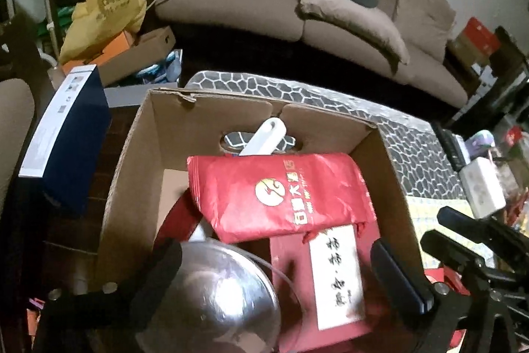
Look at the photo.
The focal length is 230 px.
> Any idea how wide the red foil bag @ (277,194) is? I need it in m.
My estimate is 0.072 m.
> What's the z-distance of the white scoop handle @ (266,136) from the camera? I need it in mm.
I'd estimate 216 mm.
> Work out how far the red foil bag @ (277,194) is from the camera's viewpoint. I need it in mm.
Maybe 190 mm.
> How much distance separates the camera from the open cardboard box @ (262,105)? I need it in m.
Its depth is about 0.212 m.
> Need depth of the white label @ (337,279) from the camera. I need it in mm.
The camera is 182 mm from the white label @ (337,279).
